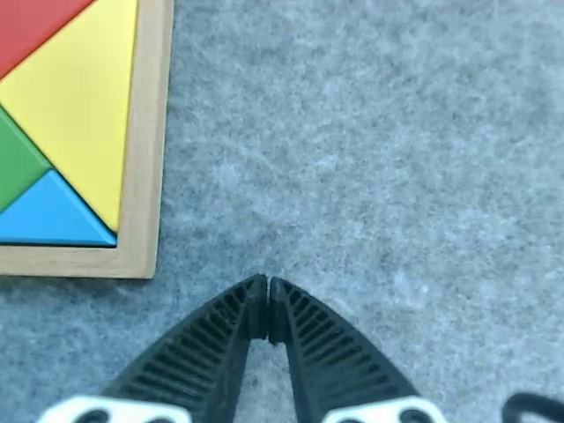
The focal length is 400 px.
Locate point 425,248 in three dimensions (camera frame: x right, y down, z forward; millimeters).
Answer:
(46, 13, 138)

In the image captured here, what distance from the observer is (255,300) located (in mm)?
112

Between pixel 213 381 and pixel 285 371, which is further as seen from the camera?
pixel 285 371

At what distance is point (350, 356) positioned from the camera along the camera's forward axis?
0.091 meters

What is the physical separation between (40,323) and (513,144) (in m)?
0.176

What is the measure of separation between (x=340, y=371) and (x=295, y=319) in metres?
0.022

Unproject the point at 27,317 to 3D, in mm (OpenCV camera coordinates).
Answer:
(-90, 36, 136)

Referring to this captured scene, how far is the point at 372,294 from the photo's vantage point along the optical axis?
0.446ft

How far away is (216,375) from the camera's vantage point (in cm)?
8.6

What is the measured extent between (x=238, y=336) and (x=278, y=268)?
4.0 cm

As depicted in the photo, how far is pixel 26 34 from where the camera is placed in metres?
0.140

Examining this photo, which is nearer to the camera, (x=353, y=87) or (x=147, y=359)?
(x=147, y=359)

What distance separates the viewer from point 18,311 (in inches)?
5.35

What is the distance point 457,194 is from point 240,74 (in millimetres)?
90

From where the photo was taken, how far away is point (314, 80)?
0.147 meters

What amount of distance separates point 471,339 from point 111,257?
0.122 metres

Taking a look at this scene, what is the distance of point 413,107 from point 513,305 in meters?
0.077

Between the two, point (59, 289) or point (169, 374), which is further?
point (59, 289)

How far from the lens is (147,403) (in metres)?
0.076

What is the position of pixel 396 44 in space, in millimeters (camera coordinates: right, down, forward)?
(39, -63, 149)

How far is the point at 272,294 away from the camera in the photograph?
0.120m
